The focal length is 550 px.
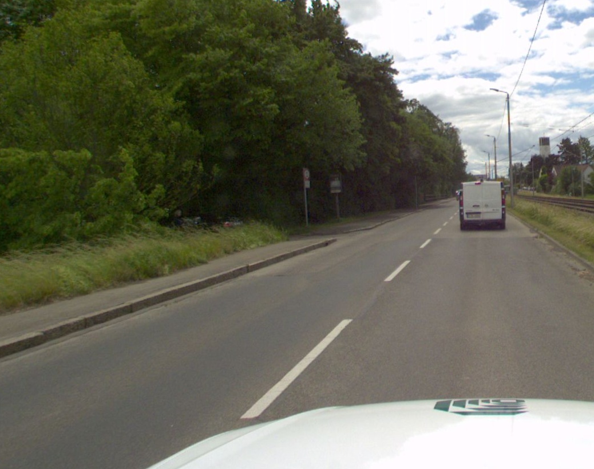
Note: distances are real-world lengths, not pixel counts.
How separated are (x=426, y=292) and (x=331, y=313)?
1.82 meters

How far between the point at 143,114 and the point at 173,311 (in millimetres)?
14573

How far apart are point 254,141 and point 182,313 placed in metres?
19.6

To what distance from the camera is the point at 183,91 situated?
24654 millimetres

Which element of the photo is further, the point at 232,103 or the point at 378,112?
the point at 378,112

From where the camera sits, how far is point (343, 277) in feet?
35.8

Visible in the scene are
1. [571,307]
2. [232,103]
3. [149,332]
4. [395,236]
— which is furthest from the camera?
[232,103]

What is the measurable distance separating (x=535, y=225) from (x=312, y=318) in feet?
51.6

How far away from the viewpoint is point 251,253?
1705cm

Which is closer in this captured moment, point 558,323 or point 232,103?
point 558,323

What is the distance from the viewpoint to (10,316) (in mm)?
9917

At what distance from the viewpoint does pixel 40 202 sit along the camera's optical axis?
760 inches

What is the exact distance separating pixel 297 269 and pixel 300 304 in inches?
198

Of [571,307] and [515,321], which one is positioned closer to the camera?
[515,321]

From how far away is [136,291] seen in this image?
1136cm

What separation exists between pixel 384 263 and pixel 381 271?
156 cm

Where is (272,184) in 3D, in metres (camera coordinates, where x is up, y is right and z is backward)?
(2.70, -1.03, -31.91)

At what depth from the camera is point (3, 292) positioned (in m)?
10.4

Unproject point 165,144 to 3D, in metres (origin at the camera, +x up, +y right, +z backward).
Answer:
(3.66, -4.96, -25.17)

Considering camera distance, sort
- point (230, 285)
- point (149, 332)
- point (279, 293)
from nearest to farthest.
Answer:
point (149, 332)
point (279, 293)
point (230, 285)

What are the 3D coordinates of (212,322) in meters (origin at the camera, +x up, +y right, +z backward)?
(-1.13, -1.00, -8.19)

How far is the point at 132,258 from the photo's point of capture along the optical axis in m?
13.3

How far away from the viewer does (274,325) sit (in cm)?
733
